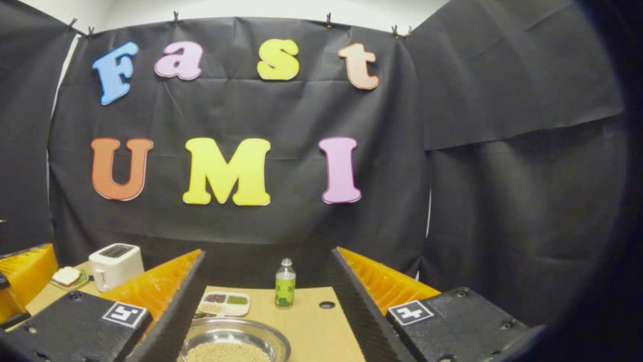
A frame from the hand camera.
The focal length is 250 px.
(1) Depth estimate for the surface at (100, 165), please. [cm] Number only.
Solution: 71.5
(2) The surface at (442, 35) is how far from the camera in cm? Number only.
Solution: 83.8
(3) Determine whether the surface at (128, 88) is located at a distance greater than 40 centimeters from the camera. Yes or no?
Solution: Yes
(4) camera to the surface at (347, 74) distance pls
[cm] Number only.
Solution: 105.9
